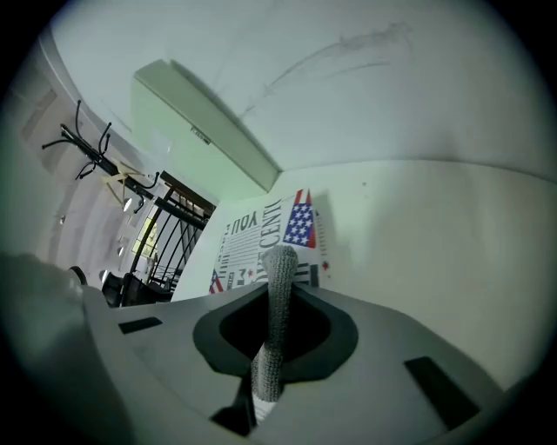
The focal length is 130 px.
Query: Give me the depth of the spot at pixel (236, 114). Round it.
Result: Around 7 in.
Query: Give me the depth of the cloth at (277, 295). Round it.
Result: Around 3 in.
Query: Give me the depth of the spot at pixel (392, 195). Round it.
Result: Around 5 in.
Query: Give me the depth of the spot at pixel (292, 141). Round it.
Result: Around 8 in.
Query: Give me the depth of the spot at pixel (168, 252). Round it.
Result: Around 104 in.
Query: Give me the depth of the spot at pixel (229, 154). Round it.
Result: Around 8 in.
